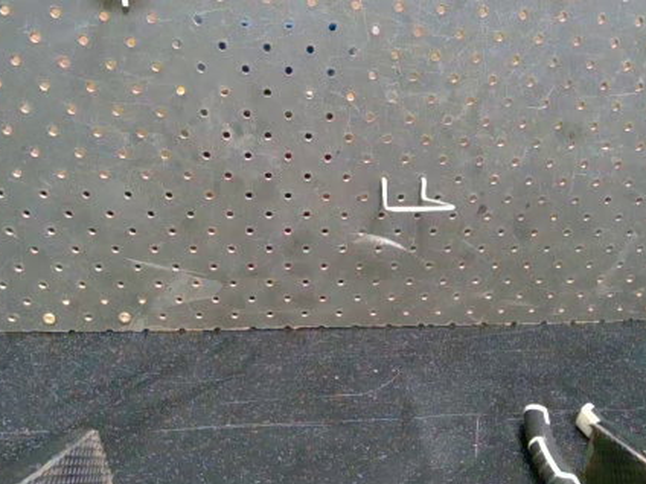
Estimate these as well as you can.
Q1. Left or right of the gripper: the pegboard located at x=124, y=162? Return JSON.
A1. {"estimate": "left"}

Q2. How far in front of the end effector tip, along its axis, is the pegboard? In centimetres, please. Return JSON.
A2. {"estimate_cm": 23}

